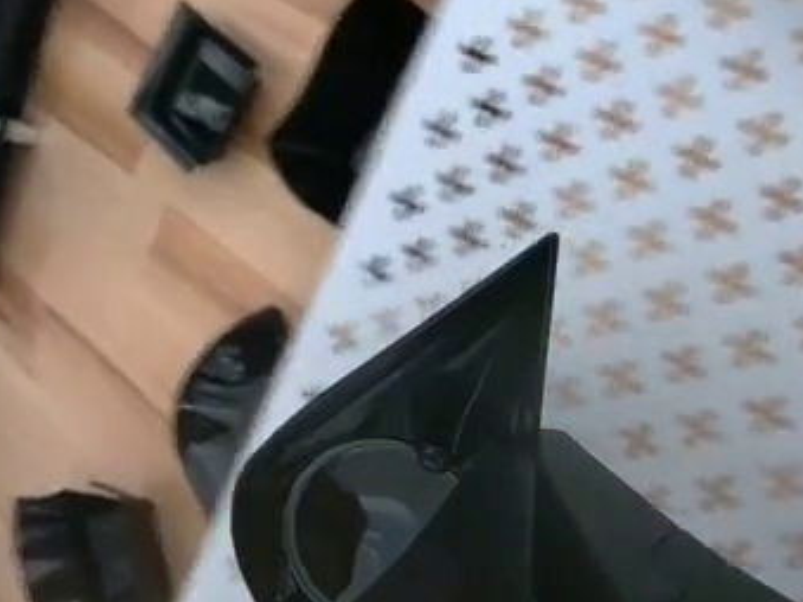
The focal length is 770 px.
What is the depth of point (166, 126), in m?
0.364
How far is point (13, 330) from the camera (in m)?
0.445
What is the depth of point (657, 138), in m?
0.132
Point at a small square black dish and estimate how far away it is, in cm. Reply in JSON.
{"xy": [195, 91], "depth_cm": 35.4}
